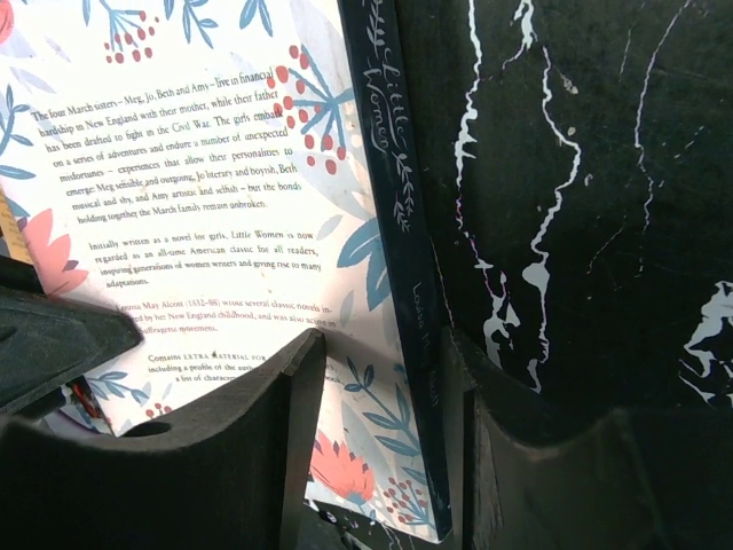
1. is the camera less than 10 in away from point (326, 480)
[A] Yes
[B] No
[A] Yes
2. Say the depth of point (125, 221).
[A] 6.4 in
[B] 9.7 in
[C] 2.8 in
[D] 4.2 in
[A] 6.4 in
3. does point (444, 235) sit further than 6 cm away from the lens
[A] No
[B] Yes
[B] Yes
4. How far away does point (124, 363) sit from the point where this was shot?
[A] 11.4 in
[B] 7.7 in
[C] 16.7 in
[B] 7.7 in
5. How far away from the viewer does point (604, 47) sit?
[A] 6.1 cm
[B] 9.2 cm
[B] 9.2 cm
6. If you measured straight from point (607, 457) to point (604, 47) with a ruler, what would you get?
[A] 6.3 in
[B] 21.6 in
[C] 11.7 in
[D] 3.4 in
[D] 3.4 in
